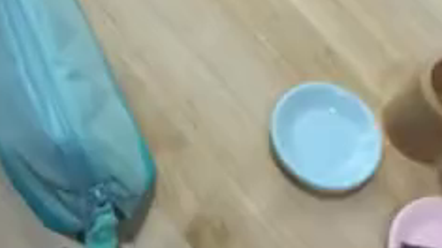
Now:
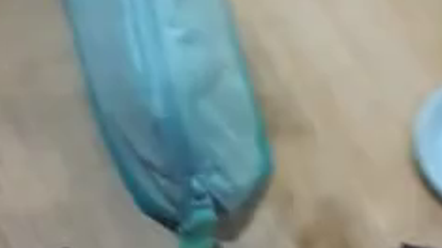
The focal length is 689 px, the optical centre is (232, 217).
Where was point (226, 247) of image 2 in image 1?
[126, 246]
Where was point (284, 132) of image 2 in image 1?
[162, 143]
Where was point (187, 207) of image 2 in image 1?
[91, 214]
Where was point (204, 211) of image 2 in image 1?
[106, 216]
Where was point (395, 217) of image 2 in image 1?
[264, 202]
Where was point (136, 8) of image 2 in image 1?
[25, 54]
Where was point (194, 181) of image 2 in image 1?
[96, 191]
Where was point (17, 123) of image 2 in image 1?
out of view
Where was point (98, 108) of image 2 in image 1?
out of view
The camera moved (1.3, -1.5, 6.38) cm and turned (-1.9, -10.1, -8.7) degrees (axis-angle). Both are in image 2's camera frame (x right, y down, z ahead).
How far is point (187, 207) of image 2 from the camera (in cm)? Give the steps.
In image 1: (91, 214)
Lens distortion: small
With the camera's turn undone = (91, 214) rotated by (1.9, 10.1, 8.7) degrees = (218, 180)
Parallax in x = 218 - 187 = 31 px
Pixels from centre = 218 - 232 = -14 px
Depth = (focal length × move right - pixels from centre × move ahead) / parallax = (689 × 1.3 - (-14) × 6.38) / 31 = (895.7 - (-89.32)) / 31 = 985.02 / 31 = 31.8 cm
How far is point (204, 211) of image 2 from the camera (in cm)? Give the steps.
In image 1: (106, 216)
Lens distortion: small
With the camera's turn undone = (106, 216) rotated by (1.9, 10.1, 8.7) degrees = (232, 184)
Parallax in x = 232 - 204 = 28 px
Pixels from centre = 232 - 232 = 0 px
Depth = (focal length × move right - pixels from centre × move ahead) / parallax = (689 × 1.3 - 0 × 6.38) / 28 = (895.7 - 0) / 28 = 895.7 / 28 = 32.0 cm
